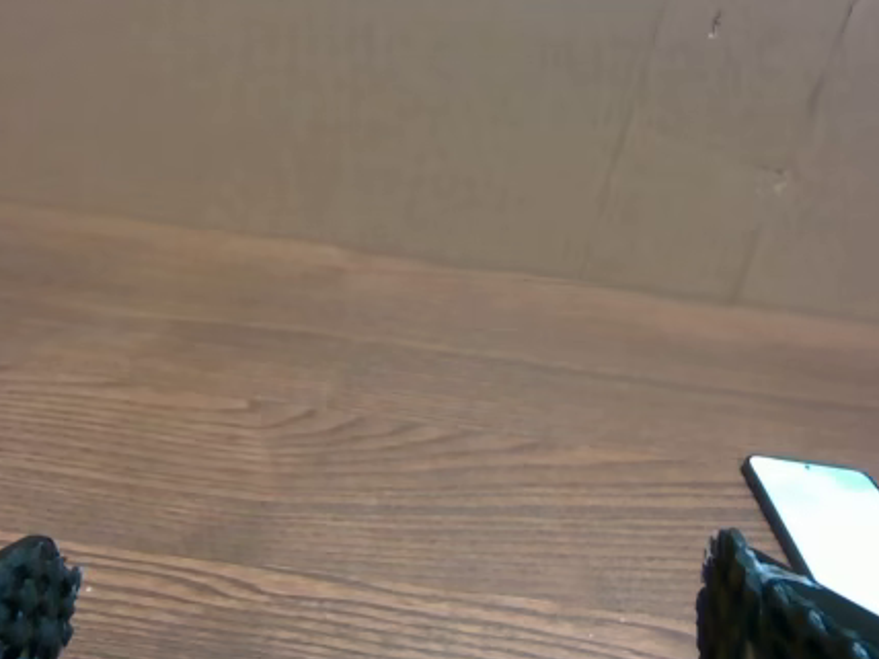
How far is the phone from the end effector fingertips? about 34.9 cm
